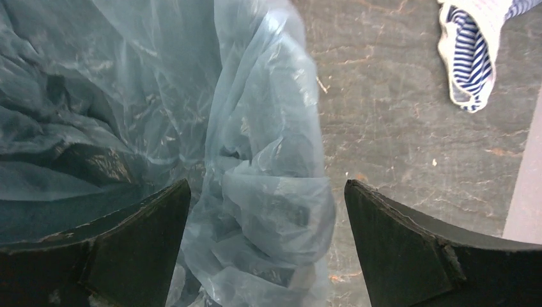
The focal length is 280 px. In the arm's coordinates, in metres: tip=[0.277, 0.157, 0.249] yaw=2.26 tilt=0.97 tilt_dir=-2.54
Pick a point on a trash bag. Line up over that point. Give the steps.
Trash bag: pixel (158, 89)
Spot straight below the gripper: (266, 185)
Offset right in the image ≈ -0.081 m
Offset up in the image ≈ 0.077 m
Image right, in the arm's axes = (cos(yaw), sin(yaw)) = (cos(2.26), sin(2.26)) = (-0.636, 0.772)
Image up, in the arm's axes = (-sin(yaw), cos(yaw)) = (-0.772, -0.636)
Move = offset right × image right + offset up × image up = -0.081 × (-0.636, 0.772) + 0.077 × (-0.772, -0.636) = (-0.008, -0.112) m
New position = tip + move = (0.277, 0.157) + (-0.008, -0.112) = (0.269, 0.045) m
Length of the move = √((-0.008)² + (-0.112)²) = 0.112 m
Already lined up (within 0.02 m)? 0.112 ≥ 0.02, so no
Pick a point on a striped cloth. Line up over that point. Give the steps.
Striped cloth: pixel (471, 65)
Spot straight below the gripper: (266, 185)
Offset right in the image ≈ 0.342 m
Offset up in the image ≈ 0.174 m
Image right, in the arm's axes = (cos(yaw), sin(yaw)) = (cos(2.26), sin(2.26)) = (-0.636, 0.772)
Image up, in the arm's axes = (-sin(yaw), cos(yaw)) = (-0.772, -0.636)
Move = offset right × image right + offset up × image up = 0.342 × (-0.636, 0.772) + 0.174 × (-0.772, -0.636) = (-0.352, 0.153) m
New position = tip + move = (0.277, 0.157) + (-0.352, 0.153) = (-0.075, 0.310) m
Length of the move = √((-0.352)² + 0.153²) = 0.384 m
Already lined up (within 0.02 m)? 0.384 ≥ 0.02, so no
